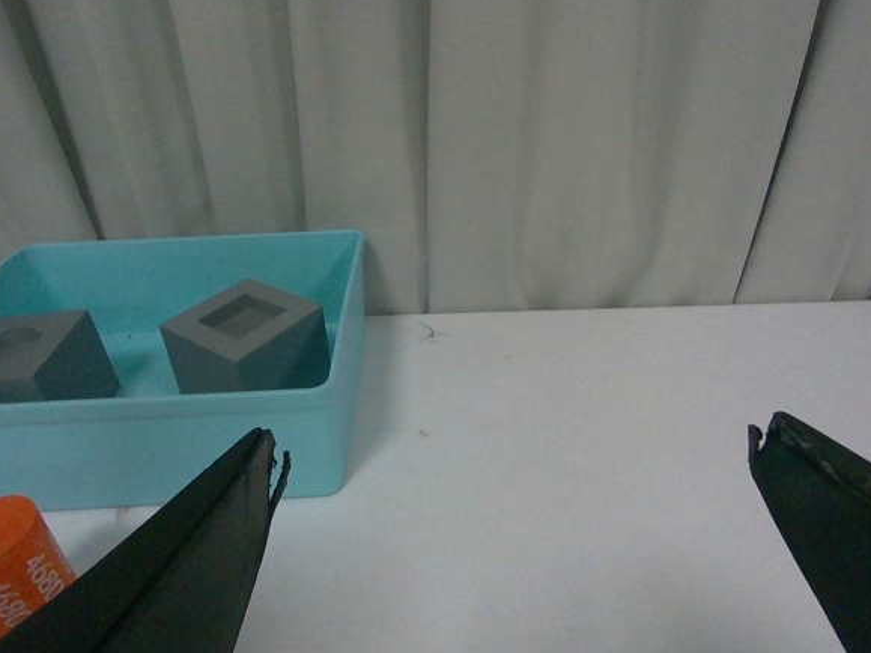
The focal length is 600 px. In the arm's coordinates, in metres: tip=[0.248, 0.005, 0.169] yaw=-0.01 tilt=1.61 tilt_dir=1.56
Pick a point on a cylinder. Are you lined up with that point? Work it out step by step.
Cylinder: pixel (6, 572)
Going straight down, the gripper lands: below the image
Gap right in the image: about -0.235 m
Gap up in the image: about 0.122 m
Image right, in the arm's axes = (cos(yaw), sin(yaw)) = (cos(-0.01), sin(-0.01)) = (1.000, -0.010)
Image up, in the arm's axes = (-sin(yaw), cos(yaw)) = (0.010, 1.000)
Move = gap right * image right + gap up * image up = -0.235 * (1.000, -0.010) + 0.122 * (0.010, 1.000) = (-0.234, 0.124) m
Goal = tip + move = (0.248, 0.005) + (-0.234, 0.124) = (0.014, 0.129) m
Distance to move = sqrt((-0.234)^2 + 0.124^2) = 0.265 m
Lined up (within 0.02 m)? 0.265 >= 0.02, so no
